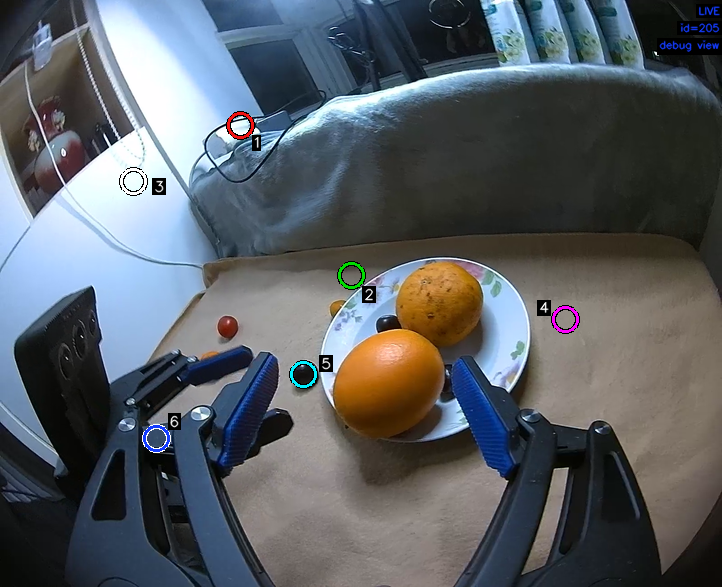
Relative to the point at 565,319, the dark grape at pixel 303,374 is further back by 0.062 m.
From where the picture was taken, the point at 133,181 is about 0.371 m away.
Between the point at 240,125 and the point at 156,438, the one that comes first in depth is the point at 156,438.
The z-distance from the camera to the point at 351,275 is 0.355 m.
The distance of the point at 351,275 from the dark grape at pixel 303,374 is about 0.148 m.
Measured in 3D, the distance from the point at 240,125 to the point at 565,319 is 0.506 m.
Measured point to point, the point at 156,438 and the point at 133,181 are 0.547 m apart.
